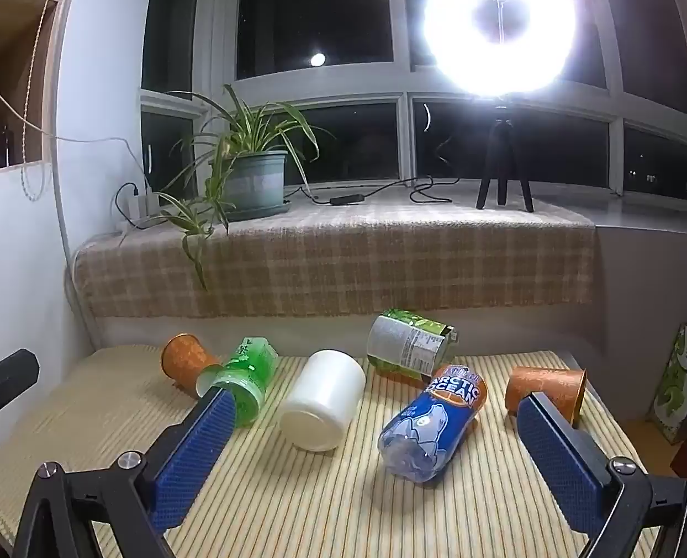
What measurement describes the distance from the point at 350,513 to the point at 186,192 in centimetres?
119.6

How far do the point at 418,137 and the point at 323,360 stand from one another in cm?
99.2

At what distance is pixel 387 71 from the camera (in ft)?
3.33

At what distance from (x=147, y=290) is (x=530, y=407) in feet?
1.92

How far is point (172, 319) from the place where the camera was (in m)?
0.54

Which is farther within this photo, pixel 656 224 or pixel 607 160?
pixel 607 160

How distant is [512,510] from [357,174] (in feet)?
3.76

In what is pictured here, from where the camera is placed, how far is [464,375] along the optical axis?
32.6cm

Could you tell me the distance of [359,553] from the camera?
0.20 meters

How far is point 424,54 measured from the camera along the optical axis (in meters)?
0.99

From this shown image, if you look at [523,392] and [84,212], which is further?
[84,212]

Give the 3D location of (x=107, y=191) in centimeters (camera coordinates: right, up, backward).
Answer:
(-55.2, 20.5, -63.3)

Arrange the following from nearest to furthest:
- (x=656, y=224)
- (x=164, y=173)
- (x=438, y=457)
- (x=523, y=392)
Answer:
(x=438, y=457) < (x=523, y=392) < (x=656, y=224) < (x=164, y=173)

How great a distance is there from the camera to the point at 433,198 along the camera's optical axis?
25.56 inches

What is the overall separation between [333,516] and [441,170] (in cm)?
113.8

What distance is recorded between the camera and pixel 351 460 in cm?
30.6

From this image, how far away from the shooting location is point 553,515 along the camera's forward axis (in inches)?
7.79

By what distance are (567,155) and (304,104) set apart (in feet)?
3.39

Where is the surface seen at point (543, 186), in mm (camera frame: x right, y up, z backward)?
(751, 362, -1100)

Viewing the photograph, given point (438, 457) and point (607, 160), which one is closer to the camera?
point (438, 457)

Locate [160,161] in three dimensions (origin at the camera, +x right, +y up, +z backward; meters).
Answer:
(-0.570, 0.360, -0.896)

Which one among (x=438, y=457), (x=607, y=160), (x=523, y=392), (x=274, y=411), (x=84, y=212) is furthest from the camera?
(x=607, y=160)

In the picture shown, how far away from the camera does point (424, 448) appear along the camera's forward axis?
249 millimetres
